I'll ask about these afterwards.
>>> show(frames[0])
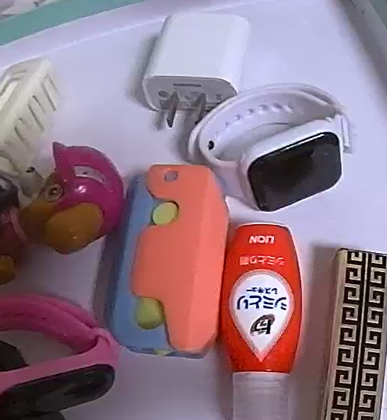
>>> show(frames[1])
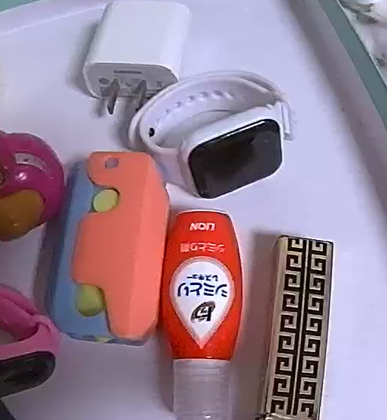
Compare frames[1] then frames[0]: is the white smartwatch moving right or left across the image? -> right
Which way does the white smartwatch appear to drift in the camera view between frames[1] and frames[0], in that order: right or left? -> right
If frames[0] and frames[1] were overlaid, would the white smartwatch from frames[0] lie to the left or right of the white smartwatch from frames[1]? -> right
